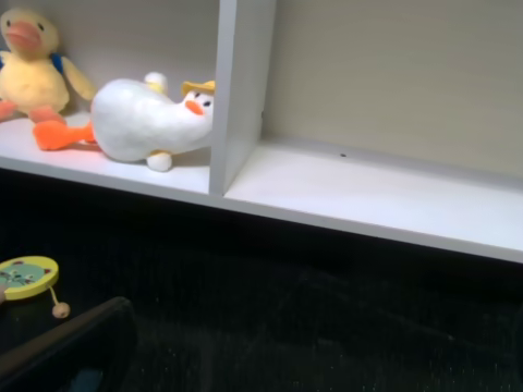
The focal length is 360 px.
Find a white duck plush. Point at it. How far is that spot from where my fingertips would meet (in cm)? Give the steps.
Where the fingertips would meet: pixel (306, 308), depth ≈ 9.9 cm
White duck plush: pixel (148, 129), depth ≈ 31.4 cm
Ahead = object depth - fingertip depth = 31.4 - 9.9 = 21.5 cm
Right of the fingertips ≈ -13.9 cm
Down from the fingertips ≈ -9.3 cm
Distance = √(ahead² + right² + down²) = √(21.5² + (-13.9)² + (-9.3)²) = 27.2 cm
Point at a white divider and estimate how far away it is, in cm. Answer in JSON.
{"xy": [245, 28], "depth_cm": 28.5}
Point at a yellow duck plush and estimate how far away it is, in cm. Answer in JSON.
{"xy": [32, 66], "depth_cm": 37.7}
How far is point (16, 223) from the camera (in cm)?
37.2
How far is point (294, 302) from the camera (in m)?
0.337
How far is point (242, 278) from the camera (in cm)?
35.5
